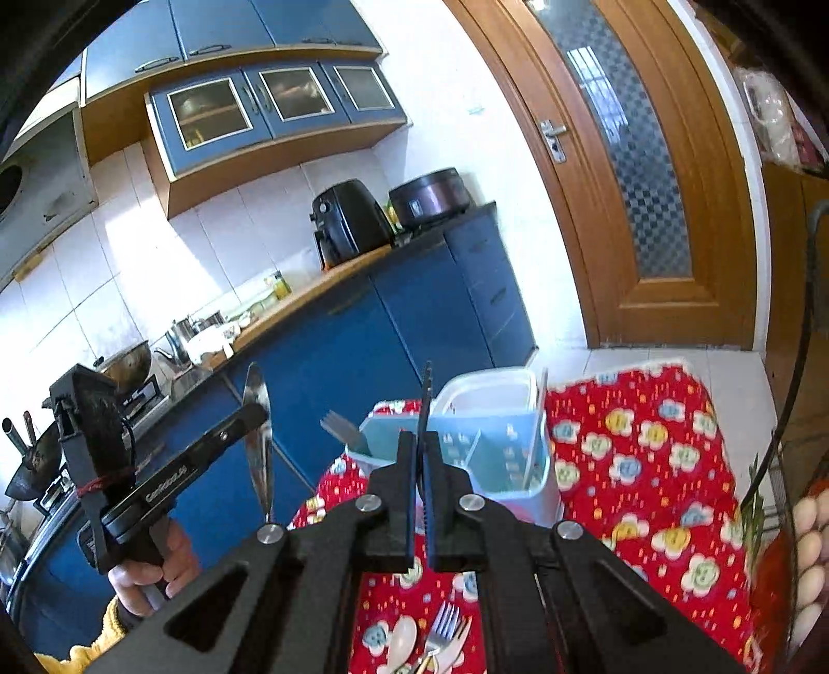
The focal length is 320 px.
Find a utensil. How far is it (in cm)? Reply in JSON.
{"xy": [332, 422], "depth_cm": 32.5}
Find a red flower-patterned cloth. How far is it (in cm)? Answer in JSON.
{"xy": [643, 474], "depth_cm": 26.6}
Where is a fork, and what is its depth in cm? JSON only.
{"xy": [441, 633], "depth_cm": 21.2}
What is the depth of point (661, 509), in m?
0.22
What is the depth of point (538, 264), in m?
1.34
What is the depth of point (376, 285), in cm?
87.7
